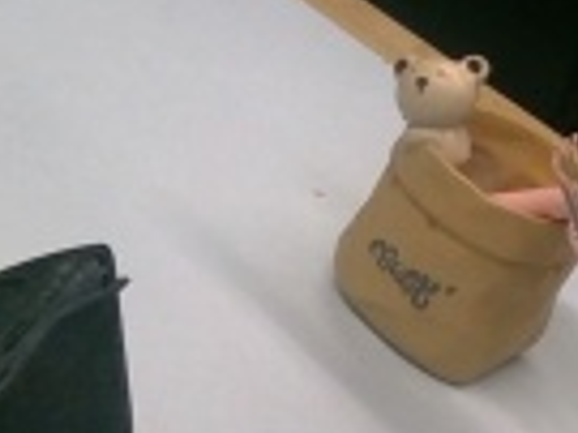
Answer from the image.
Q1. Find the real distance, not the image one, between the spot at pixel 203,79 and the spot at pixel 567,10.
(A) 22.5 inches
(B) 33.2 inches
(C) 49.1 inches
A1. C

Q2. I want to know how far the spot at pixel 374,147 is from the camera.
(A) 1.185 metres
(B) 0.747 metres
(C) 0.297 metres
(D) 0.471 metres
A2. D

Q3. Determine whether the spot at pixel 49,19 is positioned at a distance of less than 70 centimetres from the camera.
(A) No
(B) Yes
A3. B

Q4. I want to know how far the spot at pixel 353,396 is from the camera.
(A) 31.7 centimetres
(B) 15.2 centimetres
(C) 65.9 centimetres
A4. A

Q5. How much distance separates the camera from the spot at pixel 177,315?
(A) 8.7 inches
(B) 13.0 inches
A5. B

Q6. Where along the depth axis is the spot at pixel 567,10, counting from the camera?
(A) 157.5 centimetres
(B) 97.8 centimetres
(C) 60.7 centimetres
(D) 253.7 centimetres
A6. A

